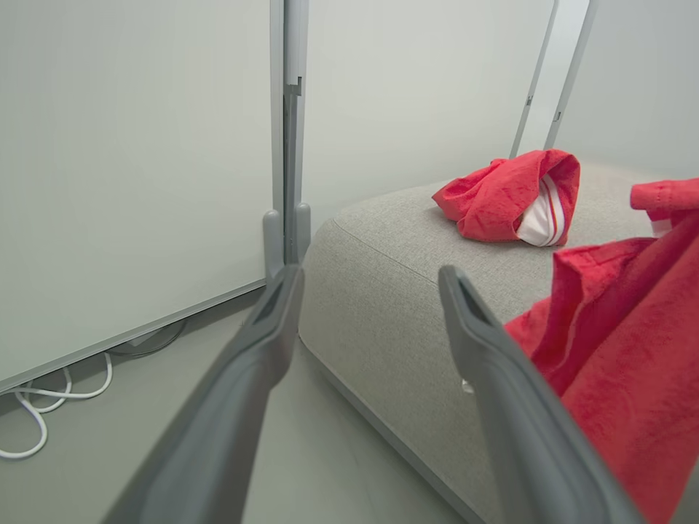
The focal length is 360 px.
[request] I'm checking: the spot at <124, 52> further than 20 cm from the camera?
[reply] yes
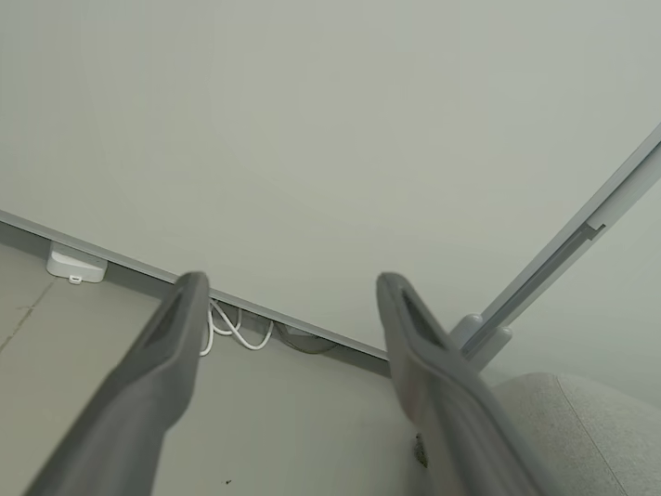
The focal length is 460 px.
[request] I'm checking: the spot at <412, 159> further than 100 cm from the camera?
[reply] no
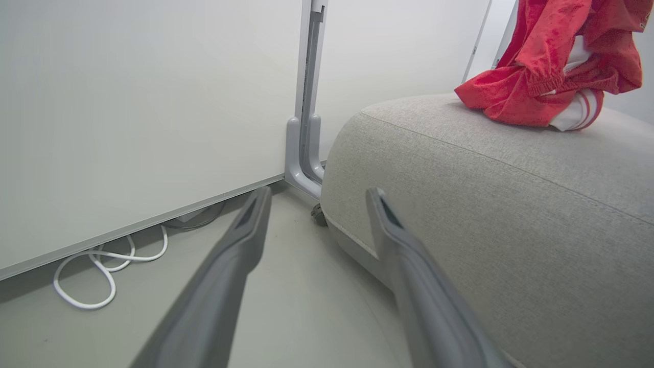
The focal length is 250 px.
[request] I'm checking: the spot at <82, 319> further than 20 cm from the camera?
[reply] yes
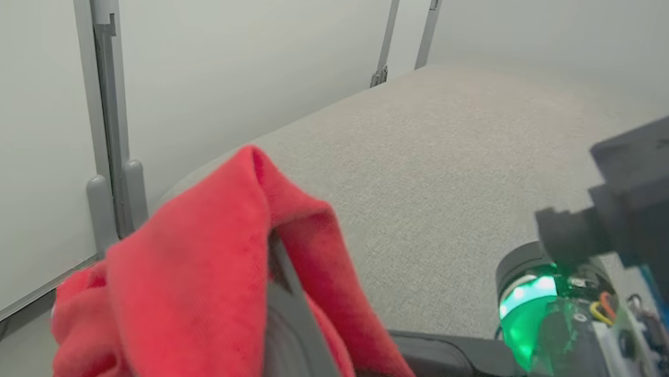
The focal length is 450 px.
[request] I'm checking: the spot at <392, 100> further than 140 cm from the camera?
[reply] no
